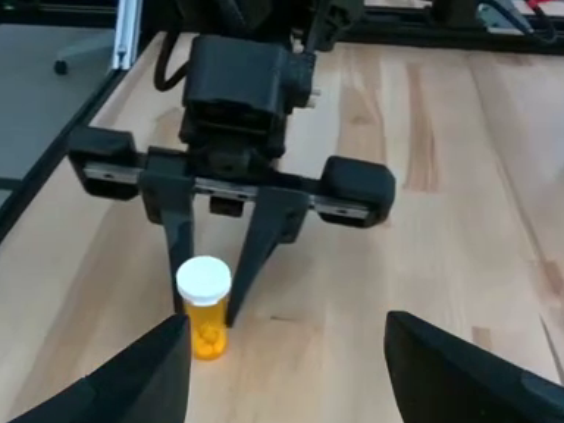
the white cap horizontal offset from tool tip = left 3.2 cm
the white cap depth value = 21.8 cm
